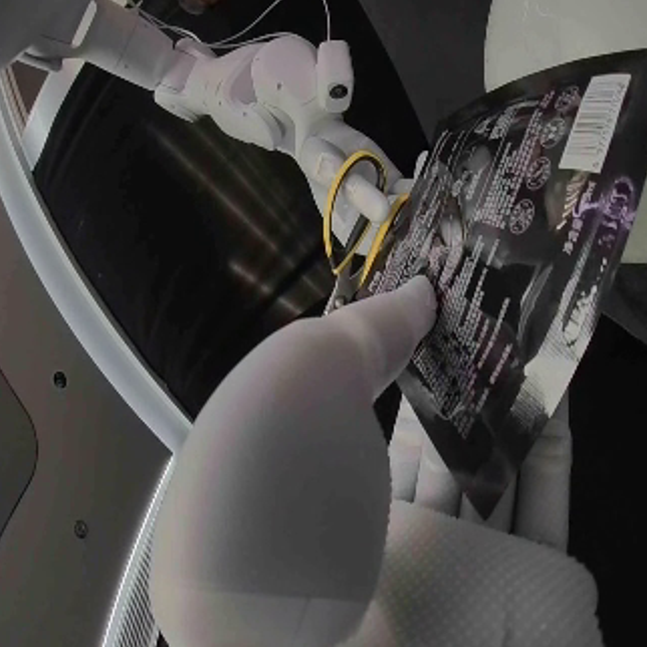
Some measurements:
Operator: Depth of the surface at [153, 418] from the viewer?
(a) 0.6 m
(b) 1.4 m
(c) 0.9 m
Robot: b
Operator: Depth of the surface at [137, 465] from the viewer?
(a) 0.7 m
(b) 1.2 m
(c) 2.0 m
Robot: b
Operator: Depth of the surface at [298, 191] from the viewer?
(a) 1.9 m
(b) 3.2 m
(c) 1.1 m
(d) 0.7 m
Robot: c
